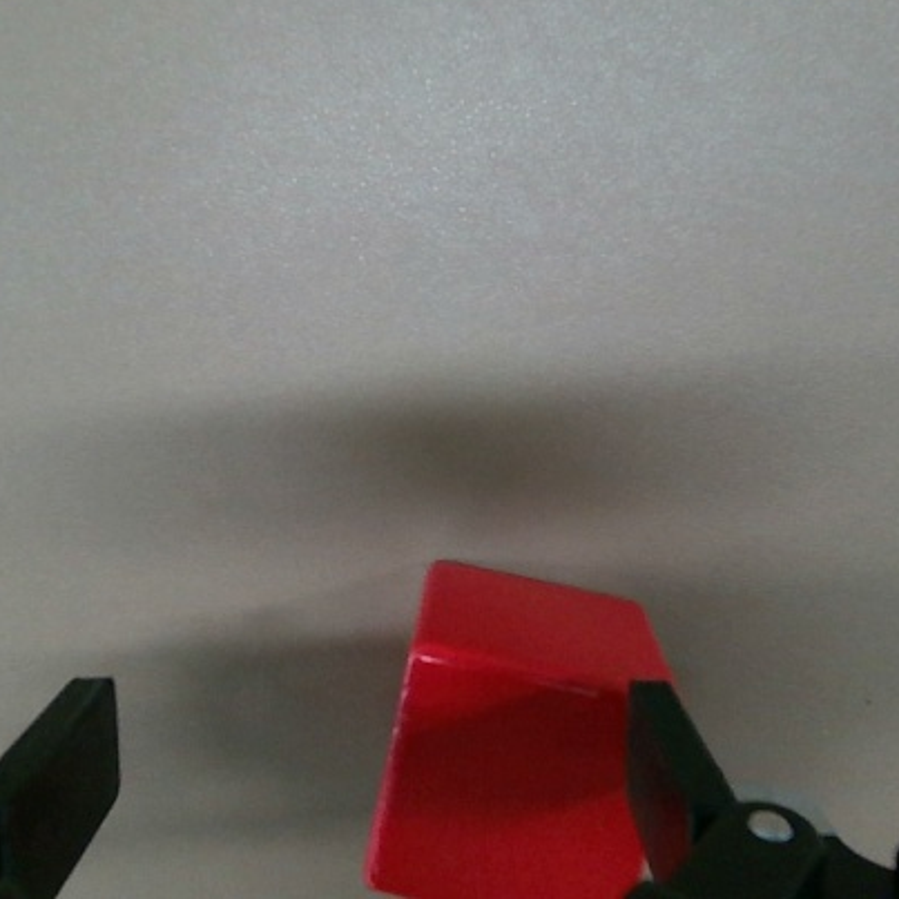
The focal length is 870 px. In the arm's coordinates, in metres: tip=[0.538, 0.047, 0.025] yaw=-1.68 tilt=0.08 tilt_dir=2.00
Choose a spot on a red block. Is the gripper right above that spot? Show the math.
Red block: pixel (503, 804)
Spot straight below the gripper: (393, 625)
Offset right in the image ≈ 0.024 m
Offset up in the image ≈ -0.014 m
Image right, in the arm's axes = (cos(yaw), sin(yaw)) = (cos(-1.68), sin(-1.68)) = (-0.109, -0.994)
Image up, in the arm's axes = (-sin(yaw), cos(yaw)) = (0.994, -0.109)
Move = offset right * image right + offset up * image up = 0.024 * (-0.109, -0.994) + (-0.014) * (0.994, -0.109) = (-0.017, -0.022) m
New position = tip + move = (0.538, 0.047) + (-0.017, -0.022) = (0.521, 0.025) m
Length of the move = sqrt((-0.017)^2 + (-0.022)^2) = 0.028 m
Lined up (within 0.02 m)? 0.028 >= 0.02, so no
